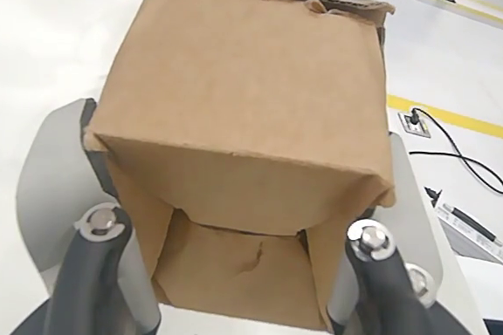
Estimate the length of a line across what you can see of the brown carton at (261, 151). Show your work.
Actual span ≈ 7.5 cm
Opposite edges: (92, 121), (392, 175)
Span in the image = √((392 − 92)² + (175 − 121)²) = 305 px
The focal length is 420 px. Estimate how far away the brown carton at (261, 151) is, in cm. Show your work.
Distance from the camera = focal length × actual span / span in the image = 420 × 7.5 / 305 = 10.3 cm
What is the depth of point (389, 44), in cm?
230.3
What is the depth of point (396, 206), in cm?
10.4
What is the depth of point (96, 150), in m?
0.10
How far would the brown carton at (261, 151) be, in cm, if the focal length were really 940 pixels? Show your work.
Distance from the camera = focal length × actual span / span in the image = 940 × 7.5 / 305 = 23.1 cm
